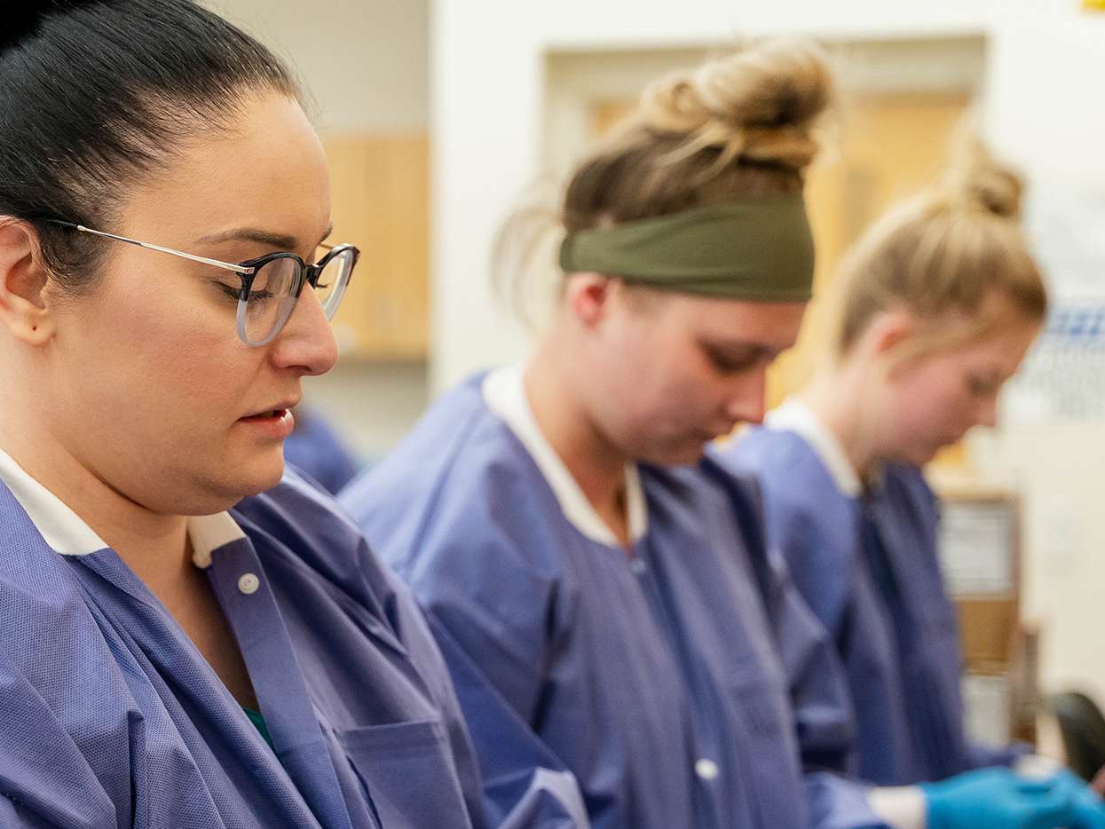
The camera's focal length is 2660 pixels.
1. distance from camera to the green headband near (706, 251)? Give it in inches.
63.4 inches.
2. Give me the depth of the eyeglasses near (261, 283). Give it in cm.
122.3 centimetres.
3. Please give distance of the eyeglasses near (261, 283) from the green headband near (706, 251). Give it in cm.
46.0 centimetres.
